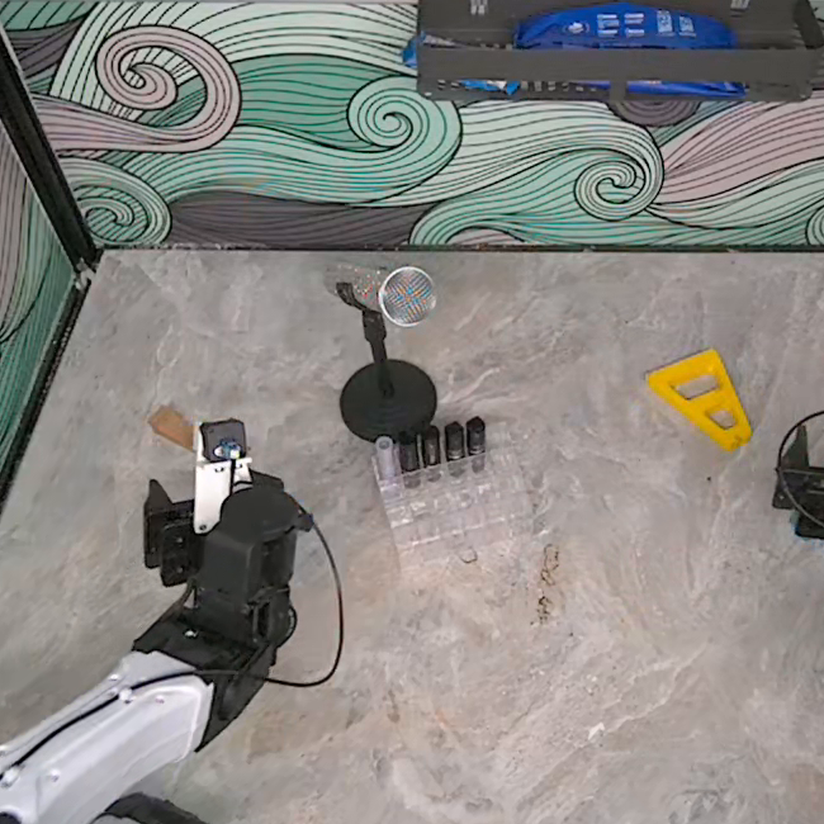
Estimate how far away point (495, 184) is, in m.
1.206
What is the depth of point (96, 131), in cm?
114.8
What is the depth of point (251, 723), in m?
0.845
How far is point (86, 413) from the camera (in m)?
1.067
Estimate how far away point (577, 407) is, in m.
1.074
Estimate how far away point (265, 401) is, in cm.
109.0
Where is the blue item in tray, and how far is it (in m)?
(601, 27), 0.945 m
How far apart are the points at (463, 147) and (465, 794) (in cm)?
73.1
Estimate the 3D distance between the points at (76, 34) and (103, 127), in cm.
13.4
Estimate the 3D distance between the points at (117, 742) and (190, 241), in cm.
84.0
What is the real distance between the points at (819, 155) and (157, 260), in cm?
87.1
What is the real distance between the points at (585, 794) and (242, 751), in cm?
30.7
